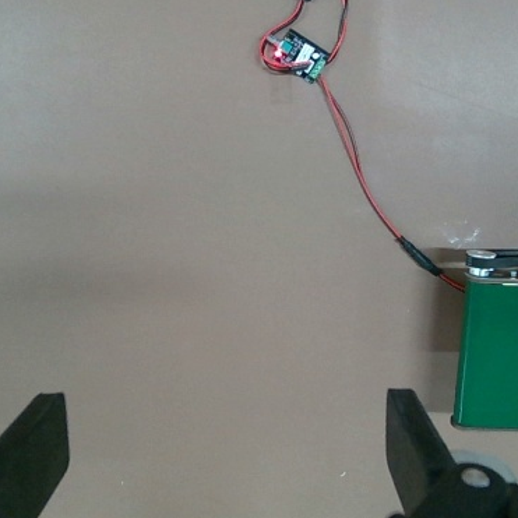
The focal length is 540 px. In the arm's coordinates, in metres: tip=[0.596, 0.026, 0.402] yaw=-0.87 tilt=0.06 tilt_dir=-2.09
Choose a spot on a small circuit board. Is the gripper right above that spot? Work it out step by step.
Small circuit board: at (295, 49)
Where the gripper would land: (246, 202)
Offset right in the image: about 0.054 m
Offset up in the image: about 0.155 m
Image right, in the arm's axes = (cos(yaw), sin(yaw)) = (cos(-0.87), sin(-0.87)) = (0.645, -0.764)
Image up, in the arm's axes = (-sin(yaw), cos(yaw)) = (0.764, 0.645)
Move = offset right * image right + offset up * image up = 0.054 * (0.645, -0.764) + 0.155 * (0.764, 0.645) = (0.153, 0.059) m
New position = tip + move = (0.596, 0.026) + (0.153, 0.059) = (0.749, 0.085) m
Distance to move = sqrt(0.153^2 + 0.059^2) = 0.164 m
Lined up (within 0.02 m)? 0.164 >= 0.02, so no
